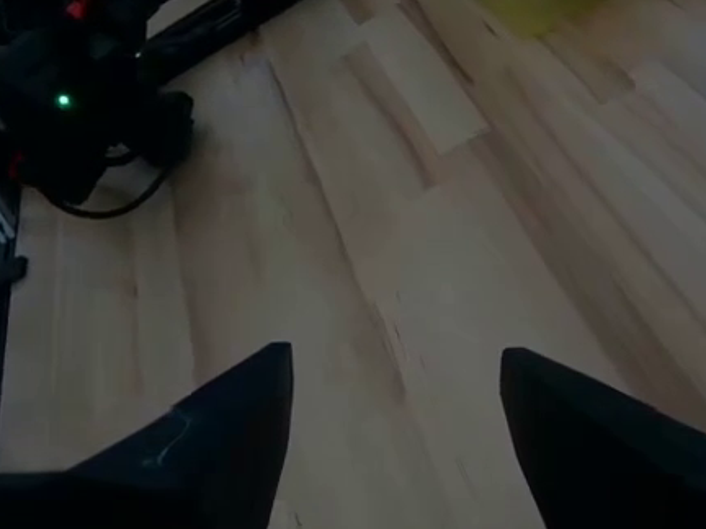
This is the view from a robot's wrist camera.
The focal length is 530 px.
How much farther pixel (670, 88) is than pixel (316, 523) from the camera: 5 centimeters.
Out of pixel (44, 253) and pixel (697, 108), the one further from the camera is pixel (44, 253).
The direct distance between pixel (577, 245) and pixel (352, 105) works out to 24 centimeters.
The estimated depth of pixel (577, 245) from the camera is 32 centimeters.
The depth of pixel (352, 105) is 47 centimeters.
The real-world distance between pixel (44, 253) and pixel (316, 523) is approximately 41 centimeters.
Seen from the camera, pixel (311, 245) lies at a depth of 41 centimeters.
